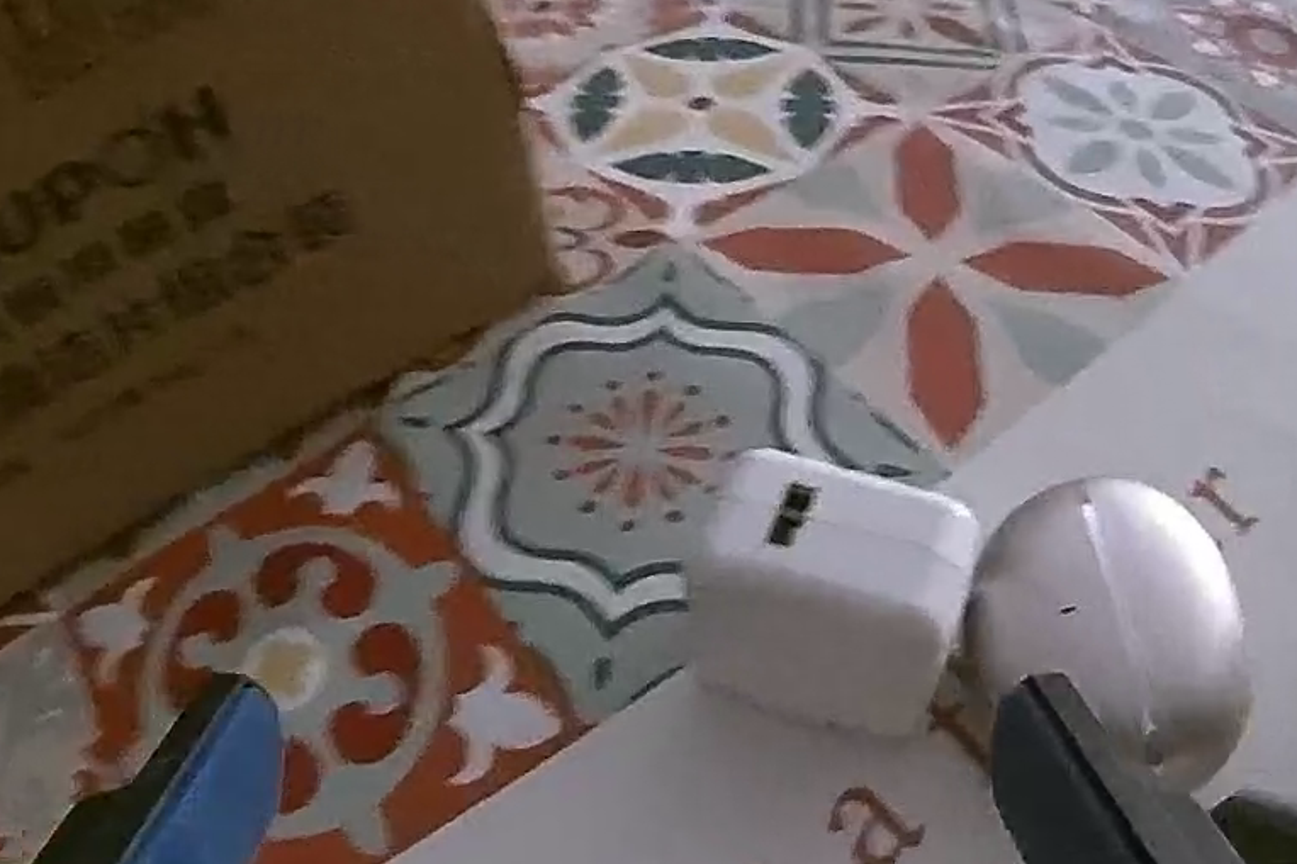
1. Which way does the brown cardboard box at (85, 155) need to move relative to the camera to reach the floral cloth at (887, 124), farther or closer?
Farther
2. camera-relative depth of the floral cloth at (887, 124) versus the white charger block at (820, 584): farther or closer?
Farther
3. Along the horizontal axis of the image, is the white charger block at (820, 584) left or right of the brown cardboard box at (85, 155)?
Right
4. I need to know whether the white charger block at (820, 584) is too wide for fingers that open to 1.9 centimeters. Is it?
Yes
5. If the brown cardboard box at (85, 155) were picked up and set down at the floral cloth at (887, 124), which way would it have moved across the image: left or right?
Right
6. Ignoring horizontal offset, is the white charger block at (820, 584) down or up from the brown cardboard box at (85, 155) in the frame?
Down
